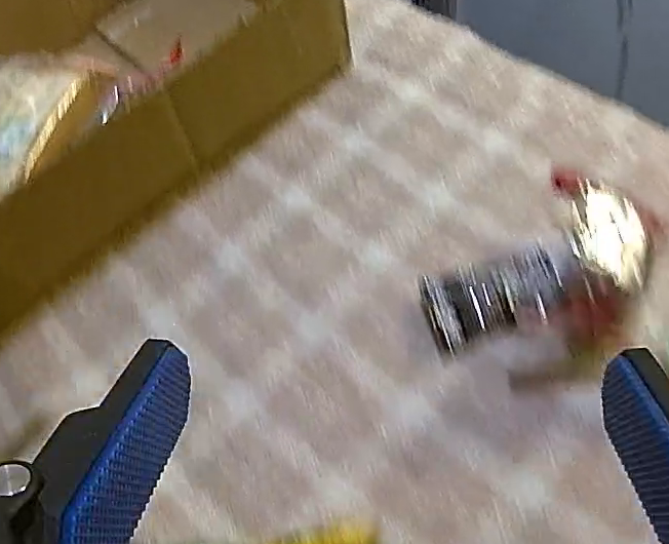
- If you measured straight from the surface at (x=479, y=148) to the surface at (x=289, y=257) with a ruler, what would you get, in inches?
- 3.8 in.
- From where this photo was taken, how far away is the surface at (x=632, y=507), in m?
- 0.186 m.
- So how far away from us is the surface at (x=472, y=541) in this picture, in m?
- 0.191 m.
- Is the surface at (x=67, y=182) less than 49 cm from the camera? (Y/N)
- Y.
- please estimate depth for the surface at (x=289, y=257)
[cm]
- 25.7 cm.
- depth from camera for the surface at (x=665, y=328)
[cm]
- 21.5 cm.
